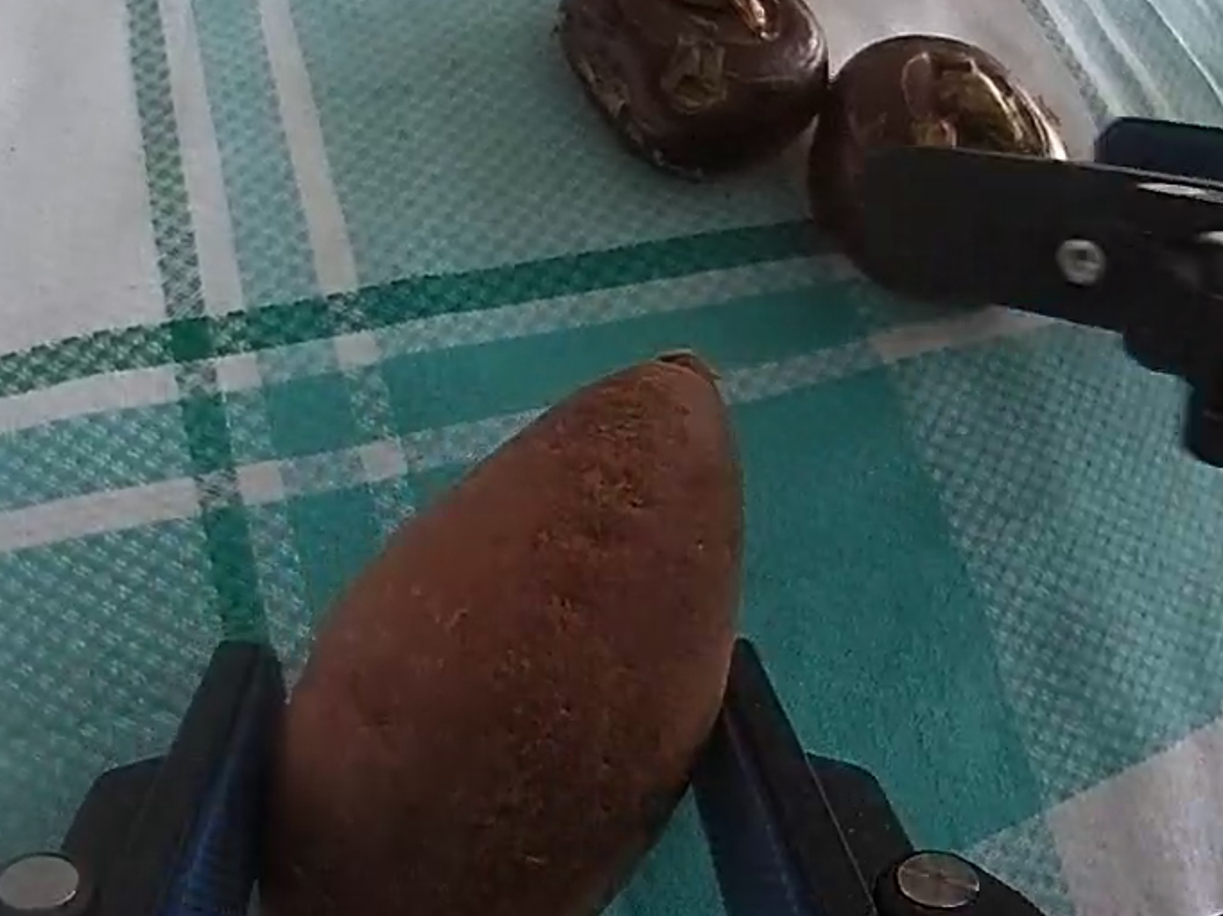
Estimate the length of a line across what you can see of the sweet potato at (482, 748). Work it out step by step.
True size ≈ 3.4 cm
Edges: (326, 616), (627, 871)
Apparent size = √((627 - 326)² + (871 - 616)²) = 394 px
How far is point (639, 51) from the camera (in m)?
0.162
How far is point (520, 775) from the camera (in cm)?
8.4
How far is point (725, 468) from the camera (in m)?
0.105
